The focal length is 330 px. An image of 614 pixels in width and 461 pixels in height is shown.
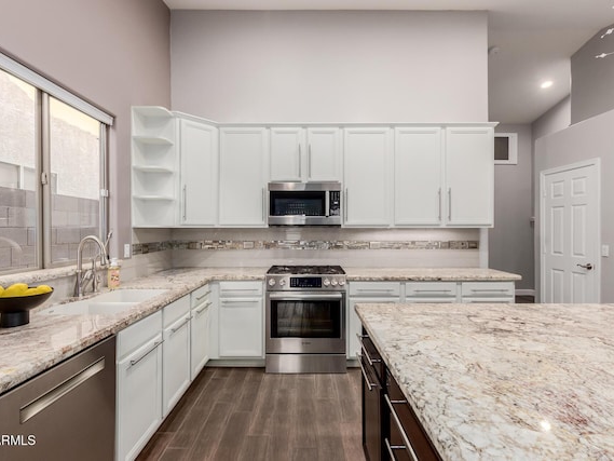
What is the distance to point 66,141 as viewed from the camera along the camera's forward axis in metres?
2.28

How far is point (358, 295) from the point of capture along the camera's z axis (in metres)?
3.16

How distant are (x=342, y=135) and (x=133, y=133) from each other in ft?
6.74

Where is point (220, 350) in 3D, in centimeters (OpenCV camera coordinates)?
(-84, 117, 315)

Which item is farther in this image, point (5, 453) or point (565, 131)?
point (565, 131)

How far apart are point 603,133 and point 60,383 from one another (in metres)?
5.08

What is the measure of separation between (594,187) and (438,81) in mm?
2109

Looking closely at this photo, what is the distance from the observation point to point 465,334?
1.29m

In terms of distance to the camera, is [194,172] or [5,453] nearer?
[5,453]

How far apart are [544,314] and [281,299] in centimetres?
207

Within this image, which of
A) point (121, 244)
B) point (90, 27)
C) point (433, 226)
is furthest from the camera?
point (433, 226)

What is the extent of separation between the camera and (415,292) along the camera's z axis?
3.16m

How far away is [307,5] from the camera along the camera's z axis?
3.62 m

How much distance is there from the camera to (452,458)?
597 millimetres

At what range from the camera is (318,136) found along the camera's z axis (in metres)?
3.47

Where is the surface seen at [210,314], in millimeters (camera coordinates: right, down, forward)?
(-928, 813, 3129)

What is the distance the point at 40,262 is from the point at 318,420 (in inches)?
83.7

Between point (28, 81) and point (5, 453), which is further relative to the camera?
point (28, 81)

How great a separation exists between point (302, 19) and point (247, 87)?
39.2 inches

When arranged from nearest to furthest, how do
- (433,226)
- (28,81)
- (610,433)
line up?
(610,433) < (28,81) < (433,226)

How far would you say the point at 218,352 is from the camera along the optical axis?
3.15 meters

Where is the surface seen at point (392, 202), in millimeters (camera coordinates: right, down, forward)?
(911, -300, 3487)

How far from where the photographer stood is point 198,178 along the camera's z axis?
3.36 meters
